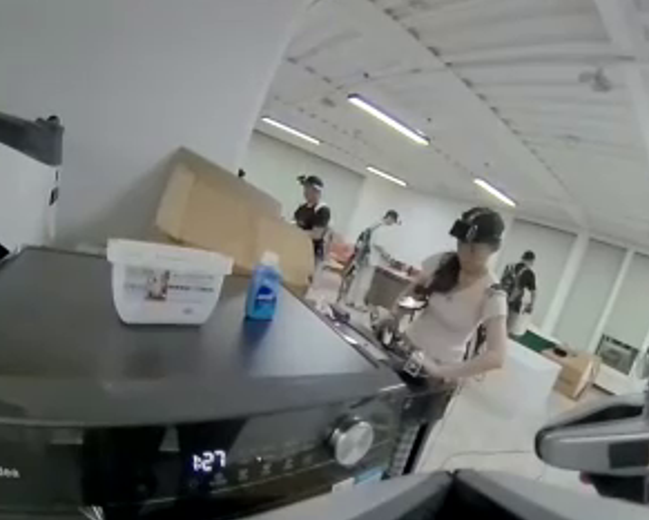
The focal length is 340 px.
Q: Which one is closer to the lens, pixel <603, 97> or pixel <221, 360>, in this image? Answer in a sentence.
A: Comparing pixel <603, 97> and pixel <221, 360>, the smaller distance from the camera belongs to pixel <221, 360>.
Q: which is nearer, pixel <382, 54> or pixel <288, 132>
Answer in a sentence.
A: Weighing pixel <382, 54> against pixel <288, 132> for camera distance, the nearer is pixel <382, 54>.
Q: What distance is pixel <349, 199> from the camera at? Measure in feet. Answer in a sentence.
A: The camera sees pixel <349, 199> at a depth of 18.2 feet.
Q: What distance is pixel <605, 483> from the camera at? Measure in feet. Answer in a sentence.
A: Pixel <605, 483> lies at roughly 0.4 feet from the camera.
